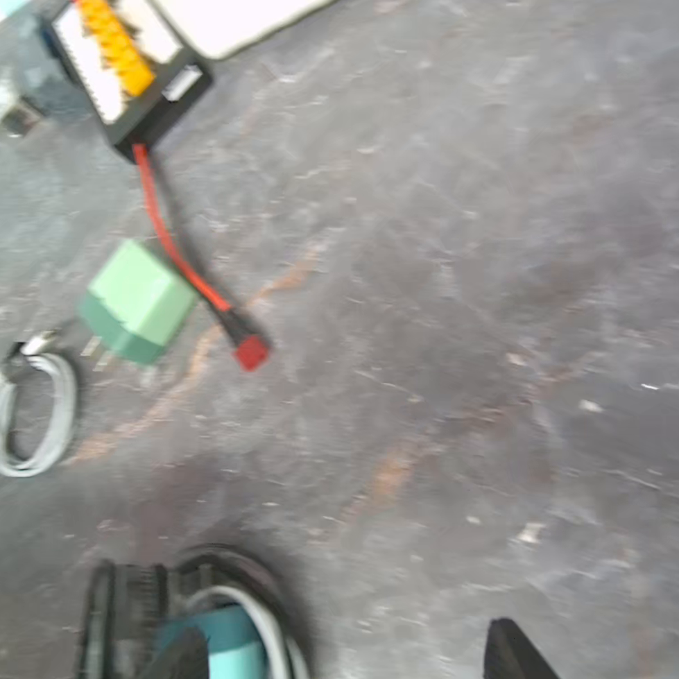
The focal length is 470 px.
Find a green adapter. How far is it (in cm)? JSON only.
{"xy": [140, 299], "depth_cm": 22.2}
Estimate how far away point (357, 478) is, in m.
0.19
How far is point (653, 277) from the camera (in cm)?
16.7
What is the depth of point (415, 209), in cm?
20.6
